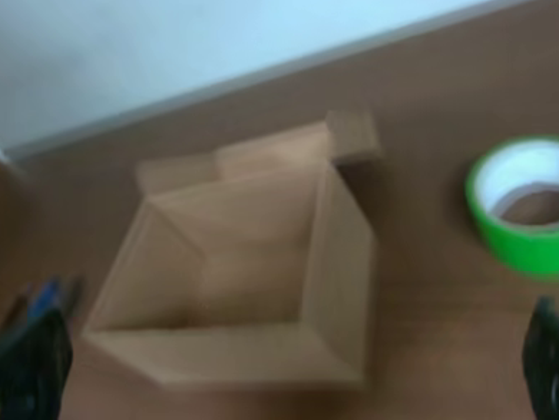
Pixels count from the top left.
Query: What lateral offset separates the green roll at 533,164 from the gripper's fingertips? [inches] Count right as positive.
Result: 7.0
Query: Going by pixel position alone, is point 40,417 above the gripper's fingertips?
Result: no
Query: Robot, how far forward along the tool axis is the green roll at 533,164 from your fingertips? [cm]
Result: 25.0
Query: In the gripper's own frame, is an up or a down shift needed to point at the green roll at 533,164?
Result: down
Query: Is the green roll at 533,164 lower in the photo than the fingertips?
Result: no
